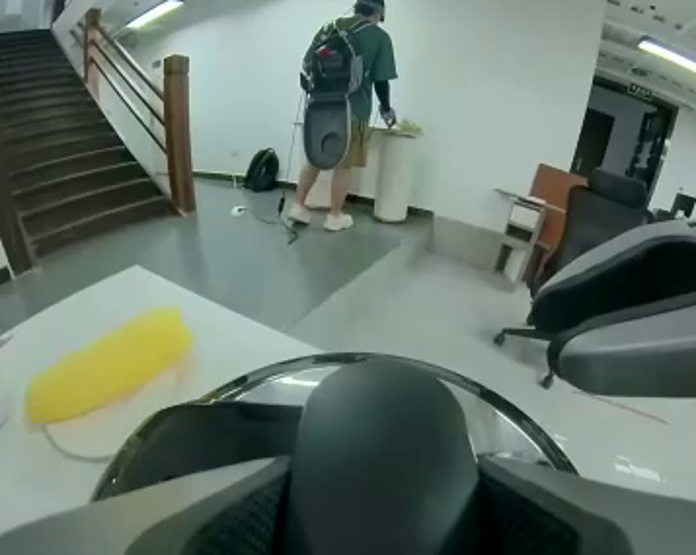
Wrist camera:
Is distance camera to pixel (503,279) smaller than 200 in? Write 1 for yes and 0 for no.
1
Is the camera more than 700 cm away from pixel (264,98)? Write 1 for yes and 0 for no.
0
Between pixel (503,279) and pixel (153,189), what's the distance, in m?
3.186 m
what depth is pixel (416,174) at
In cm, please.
Maybe 268.6 cm.
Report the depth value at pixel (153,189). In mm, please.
Somewhere near 2432 mm.
